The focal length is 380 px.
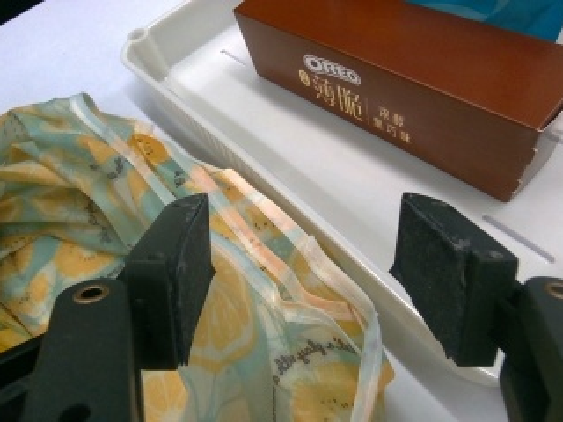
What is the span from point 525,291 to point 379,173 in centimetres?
15.3

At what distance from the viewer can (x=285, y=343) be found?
0.139 meters

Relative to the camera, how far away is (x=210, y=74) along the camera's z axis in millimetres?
296

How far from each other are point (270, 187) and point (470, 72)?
103 millimetres

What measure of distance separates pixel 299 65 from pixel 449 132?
99mm

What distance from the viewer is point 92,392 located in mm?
48

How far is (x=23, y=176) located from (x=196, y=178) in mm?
105

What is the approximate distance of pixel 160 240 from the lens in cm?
7.6

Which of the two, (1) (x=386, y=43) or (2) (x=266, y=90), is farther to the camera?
(2) (x=266, y=90)

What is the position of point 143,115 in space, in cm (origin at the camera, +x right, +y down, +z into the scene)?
(-10.5, -7.3, 29.1)

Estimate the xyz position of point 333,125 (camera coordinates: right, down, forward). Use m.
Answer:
(0.033, -0.054, 0.242)

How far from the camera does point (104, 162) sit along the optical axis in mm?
160

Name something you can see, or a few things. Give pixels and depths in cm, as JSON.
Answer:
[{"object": "brown Oreo box", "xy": [412, 80], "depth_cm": 17.3}, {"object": "white plastic tray", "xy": [333, 176], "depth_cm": 22.1}]

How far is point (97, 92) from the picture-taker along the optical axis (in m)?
0.321

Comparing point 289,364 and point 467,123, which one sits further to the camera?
point 467,123

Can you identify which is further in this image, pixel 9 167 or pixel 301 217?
pixel 9 167

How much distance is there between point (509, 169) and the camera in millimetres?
171

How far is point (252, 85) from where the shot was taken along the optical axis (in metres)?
0.279
